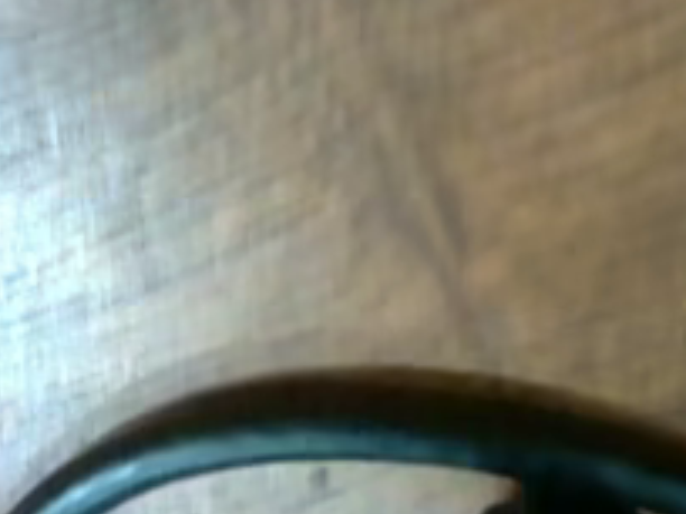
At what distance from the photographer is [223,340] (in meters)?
0.096

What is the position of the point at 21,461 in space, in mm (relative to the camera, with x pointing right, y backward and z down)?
(-27, -104, 17)

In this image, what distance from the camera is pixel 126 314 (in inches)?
3.81

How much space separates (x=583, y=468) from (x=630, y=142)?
0.090 feet

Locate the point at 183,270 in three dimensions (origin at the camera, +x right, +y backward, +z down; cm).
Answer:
(-1.2, -9.4, 0.1)

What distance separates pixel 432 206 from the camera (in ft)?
0.290

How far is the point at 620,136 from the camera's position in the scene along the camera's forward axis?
0.083 metres

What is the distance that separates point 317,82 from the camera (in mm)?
87

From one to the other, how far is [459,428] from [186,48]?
1.49 inches

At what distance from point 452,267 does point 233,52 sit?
0.024m

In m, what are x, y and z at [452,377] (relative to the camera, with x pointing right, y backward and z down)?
(0.009, -0.093, 0.010)

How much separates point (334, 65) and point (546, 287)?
0.081 feet

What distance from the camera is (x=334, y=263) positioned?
92 millimetres

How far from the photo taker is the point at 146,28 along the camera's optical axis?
0.290 feet

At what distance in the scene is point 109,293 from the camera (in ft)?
0.317

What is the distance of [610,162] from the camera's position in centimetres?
8.4
